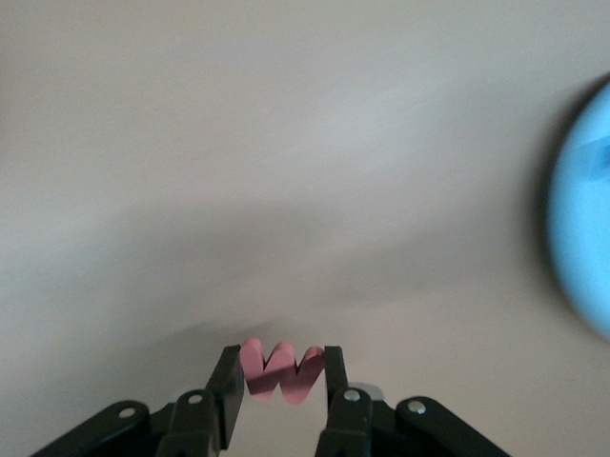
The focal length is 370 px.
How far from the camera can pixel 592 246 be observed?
0.787 feet

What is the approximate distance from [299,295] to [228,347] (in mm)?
86

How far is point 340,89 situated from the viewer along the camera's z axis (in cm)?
22.6

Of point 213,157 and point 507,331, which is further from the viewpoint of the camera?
point 507,331

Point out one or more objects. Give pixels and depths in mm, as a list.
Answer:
- sky blue plate (585, 258): 228 mm

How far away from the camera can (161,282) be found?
0.231 metres

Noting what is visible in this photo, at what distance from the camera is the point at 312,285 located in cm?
23.8

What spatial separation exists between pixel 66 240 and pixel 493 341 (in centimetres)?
28.5

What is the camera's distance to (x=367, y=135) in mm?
230

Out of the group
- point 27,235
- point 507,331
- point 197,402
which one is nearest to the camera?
point 197,402

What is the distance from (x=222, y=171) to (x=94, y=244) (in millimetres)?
90

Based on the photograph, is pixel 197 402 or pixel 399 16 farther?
pixel 399 16

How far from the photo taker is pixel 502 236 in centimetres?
24.2

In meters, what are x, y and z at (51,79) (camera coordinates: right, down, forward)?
(-0.149, -0.088, 0.213)

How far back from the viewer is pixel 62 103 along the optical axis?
0.706 feet

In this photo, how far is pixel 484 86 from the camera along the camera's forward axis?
0.759ft

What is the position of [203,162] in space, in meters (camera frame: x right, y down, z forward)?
(-0.063, -0.041, 0.225)

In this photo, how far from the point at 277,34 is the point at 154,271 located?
0.536ft
